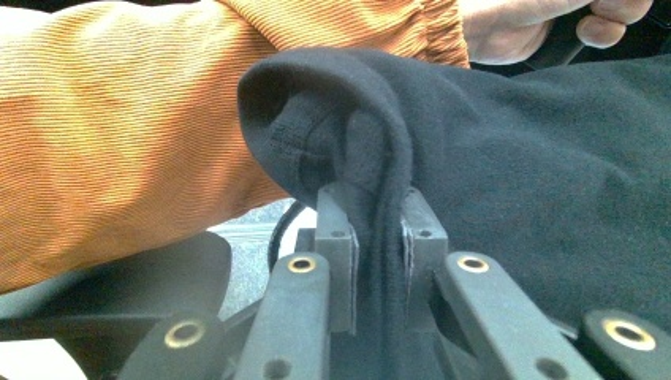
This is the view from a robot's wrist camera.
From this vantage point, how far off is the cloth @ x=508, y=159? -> 13.9 centimetres
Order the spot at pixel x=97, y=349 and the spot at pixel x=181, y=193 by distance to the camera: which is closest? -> the spot at pixel x=181, y=193
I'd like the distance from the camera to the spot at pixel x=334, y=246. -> 7.8 centimetres
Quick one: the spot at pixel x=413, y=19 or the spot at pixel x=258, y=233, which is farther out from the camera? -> the spot at pixel x=258, y=233
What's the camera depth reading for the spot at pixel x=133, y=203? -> 17.9 centimetres
